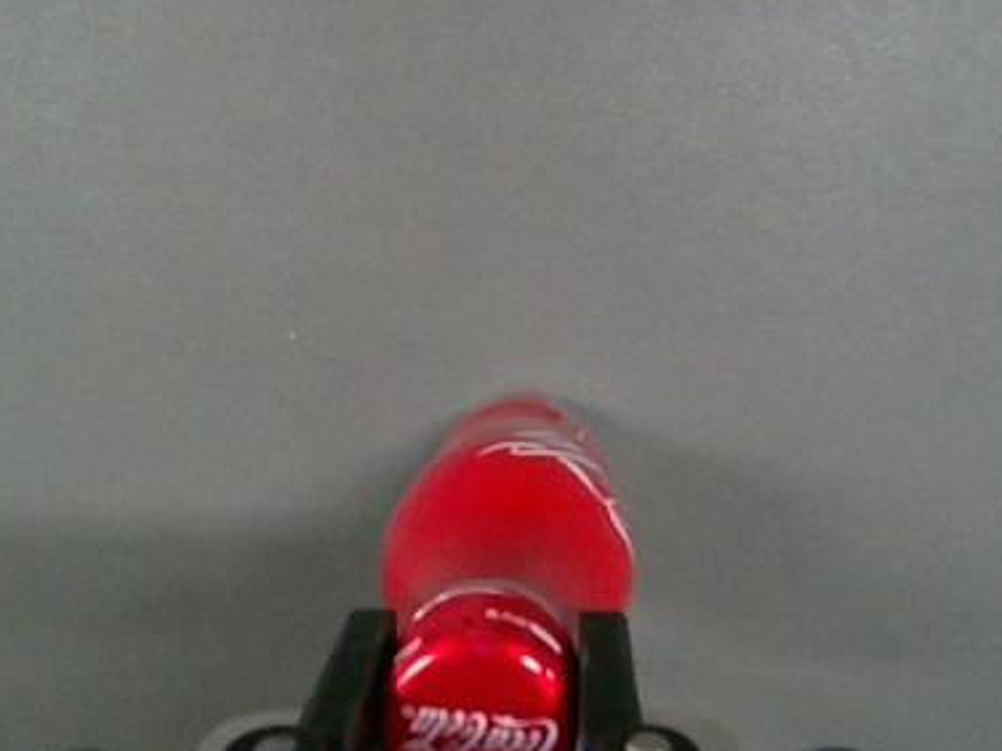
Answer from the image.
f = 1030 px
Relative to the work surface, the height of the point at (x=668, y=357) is 0.0 cm.
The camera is 31.9 cm above the work surface.
